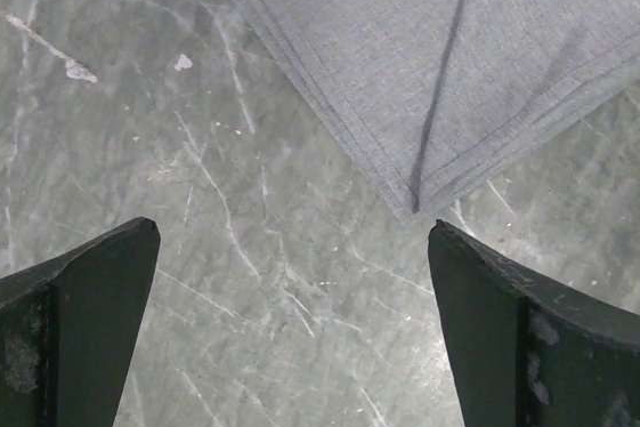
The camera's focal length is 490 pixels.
<question>are your jaws left of the cloth seen at column 458, row 14? Return a boolean.</question>
<answer>True</answer>
<question>Would the fingertips overshoot the level of the cloth seen at column 458, row 14 were the gripper moved 44 cm forward along its axis? Return a boolean.</question>
<answer>True</answer>
